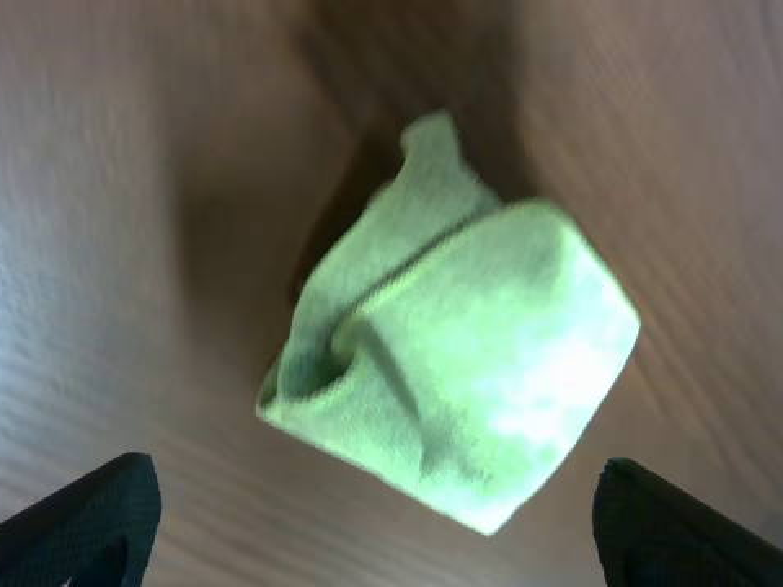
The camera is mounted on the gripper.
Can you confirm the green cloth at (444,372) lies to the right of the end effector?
Yes

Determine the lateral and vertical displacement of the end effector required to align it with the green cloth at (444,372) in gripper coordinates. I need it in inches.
Right by 1.2 in, down by 1.9 in

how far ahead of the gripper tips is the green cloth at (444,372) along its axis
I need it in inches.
4.2 in

